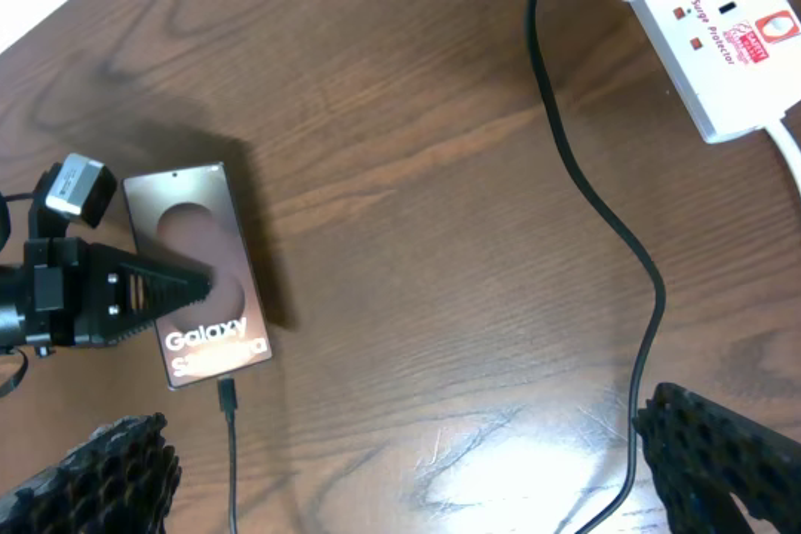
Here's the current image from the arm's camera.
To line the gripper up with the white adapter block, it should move 8.1 in right and 2.7 in up.
